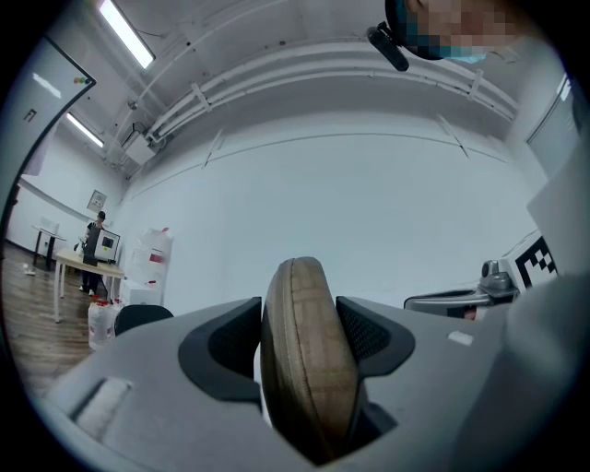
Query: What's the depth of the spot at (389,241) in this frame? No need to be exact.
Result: 60cm
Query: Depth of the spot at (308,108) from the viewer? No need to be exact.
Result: 120cm
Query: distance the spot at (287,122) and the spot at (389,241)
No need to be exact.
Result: 140cm
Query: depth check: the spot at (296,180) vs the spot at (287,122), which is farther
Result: the spot at (287,122)
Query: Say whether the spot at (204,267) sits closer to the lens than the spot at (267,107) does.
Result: yep
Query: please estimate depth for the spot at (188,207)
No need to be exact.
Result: 101cm
